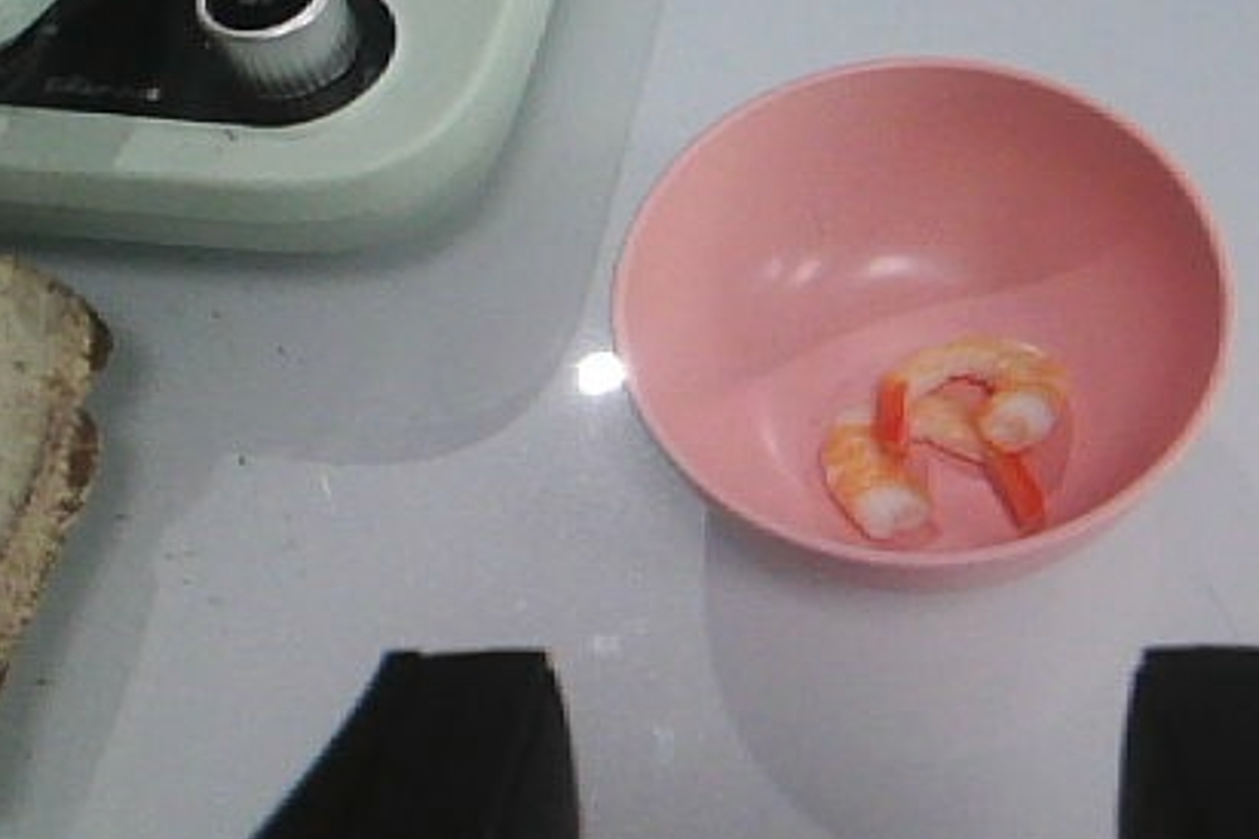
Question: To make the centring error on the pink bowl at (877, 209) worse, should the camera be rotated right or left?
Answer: left

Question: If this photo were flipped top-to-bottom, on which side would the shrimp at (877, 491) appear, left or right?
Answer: right

